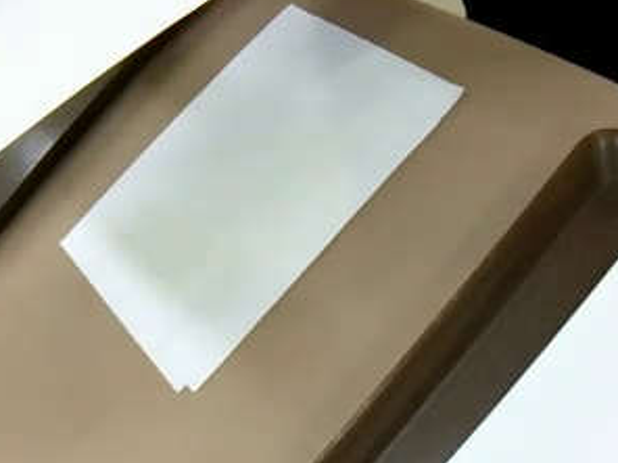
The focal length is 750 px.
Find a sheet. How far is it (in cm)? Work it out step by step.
Pixel: (239, 195)
Endpoints: (124, 322), (373, 46)
Span in pixels = sqrt((373 - 124)^2 + (322 - 46)^2) = 372 px
True span ≈ 29.9 cm
Depth = focal length * true span / span in pixels = 750 * 29.9 / 372 = 60.3 cm
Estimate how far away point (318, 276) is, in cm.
52.1
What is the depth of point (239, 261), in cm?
55.4
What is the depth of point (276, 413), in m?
0.492
